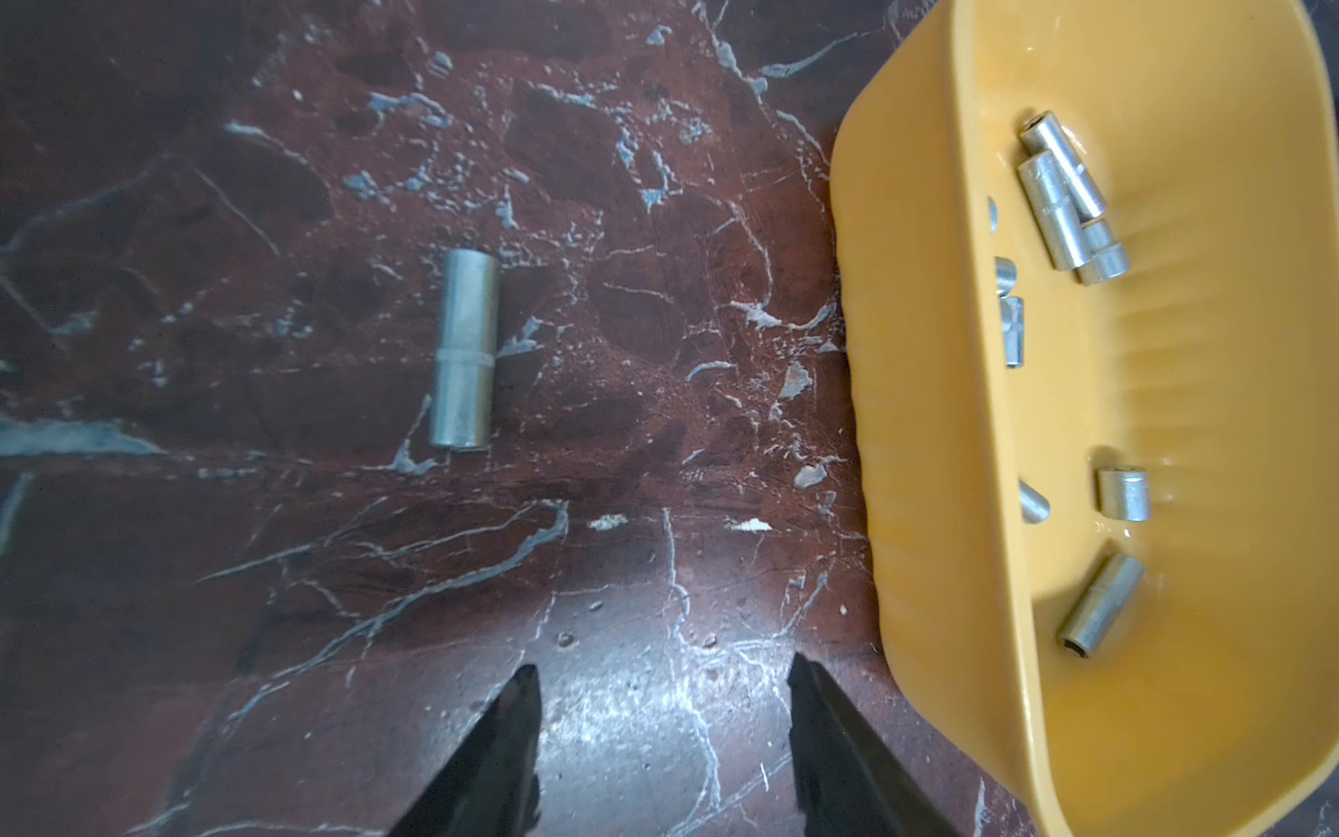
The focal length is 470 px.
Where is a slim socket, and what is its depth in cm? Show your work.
Pixel: (1043, 134)
Endpoints: (1032, 119), (1097, 217)
Apparent size = √((1097 - 1032)² + (217 - 119)²) = 118 px
Physical size ≈ 4.8 cm
Depth = focal length × physical size / apparent size = 470 × 4.8 / 118 = 19.1 cm
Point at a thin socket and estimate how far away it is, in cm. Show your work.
Pixel: (1109, 594)
Endpoints: (1069, 650), (1133, 557)
Apparent size = √((1133 - 1069)² + (650 - 557)²) = 113 px
Physical size ≈ 4.9 cm
Depth = focal length × physical size / apparent size = 470 × 4.9 / 113 = 20.4 cm
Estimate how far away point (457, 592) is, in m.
0.131
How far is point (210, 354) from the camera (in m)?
0.116
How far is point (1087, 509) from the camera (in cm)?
20.6
